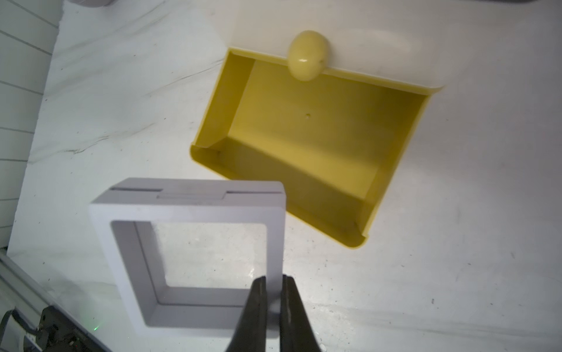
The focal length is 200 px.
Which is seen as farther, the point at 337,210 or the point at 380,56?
the point at 337,210

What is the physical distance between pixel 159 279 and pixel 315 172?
0.598 ft

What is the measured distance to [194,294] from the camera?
0.349ft

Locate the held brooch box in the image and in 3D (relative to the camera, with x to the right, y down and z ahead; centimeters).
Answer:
[192,207], at (-2.9, 1.1, 7.1)

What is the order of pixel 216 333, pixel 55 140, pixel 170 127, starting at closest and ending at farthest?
pixel 216 333 < pixel 170 127 < pixel 55 140

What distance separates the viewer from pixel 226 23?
16.2 centimetres

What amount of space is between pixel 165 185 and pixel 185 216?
0.019 meters

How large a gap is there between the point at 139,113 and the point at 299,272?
334mm

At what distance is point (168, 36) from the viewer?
31.0 cm

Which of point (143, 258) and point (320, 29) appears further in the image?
point (320, 29)

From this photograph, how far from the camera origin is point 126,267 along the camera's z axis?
0.270ft

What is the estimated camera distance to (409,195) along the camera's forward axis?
8.21 inches

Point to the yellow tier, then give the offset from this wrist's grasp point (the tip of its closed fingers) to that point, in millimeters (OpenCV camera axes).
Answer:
(303, 137), offset (36, -96, 148)

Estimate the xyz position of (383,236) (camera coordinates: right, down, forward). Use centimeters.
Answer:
(12.0, 6.1, 21.4)

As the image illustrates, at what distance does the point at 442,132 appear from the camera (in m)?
0.203

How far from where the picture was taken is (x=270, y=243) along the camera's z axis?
7.5 cm

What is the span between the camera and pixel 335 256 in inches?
8.97

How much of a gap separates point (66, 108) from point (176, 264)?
0.466 metres

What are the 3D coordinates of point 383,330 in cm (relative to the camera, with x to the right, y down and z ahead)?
(11.8, 15.4, 21.1)
